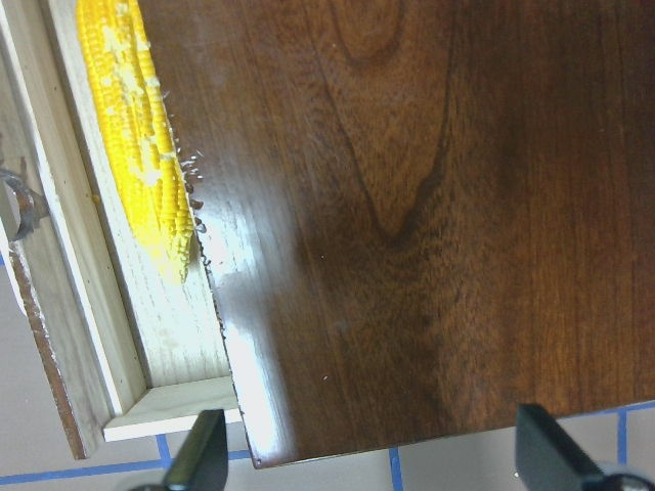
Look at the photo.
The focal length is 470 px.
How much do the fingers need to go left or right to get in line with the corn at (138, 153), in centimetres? 12.4 centimetres left
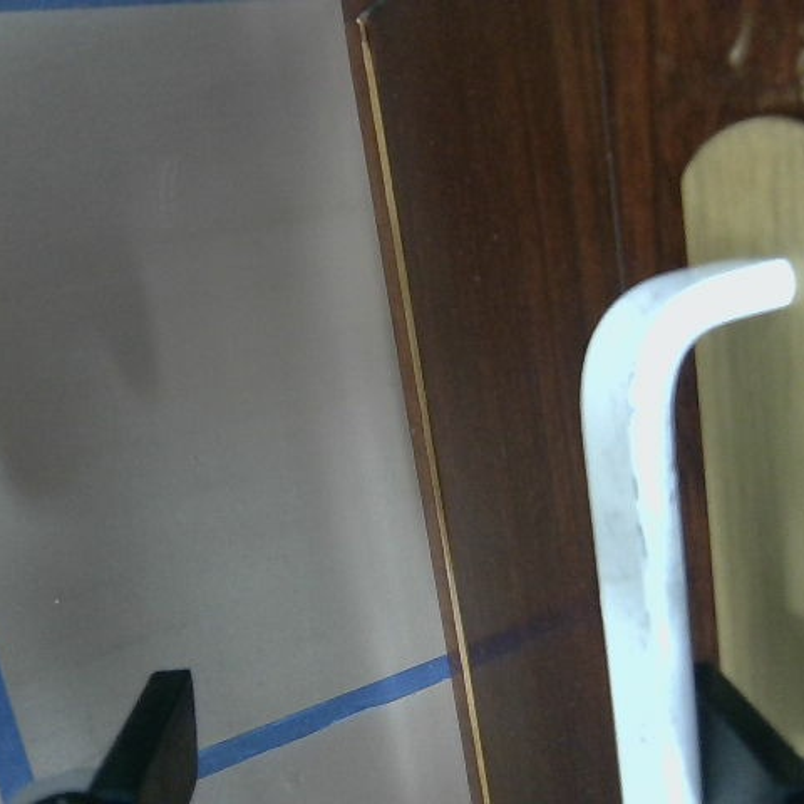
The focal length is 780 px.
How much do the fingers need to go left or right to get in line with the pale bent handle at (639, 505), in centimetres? 2.8 centimetres right
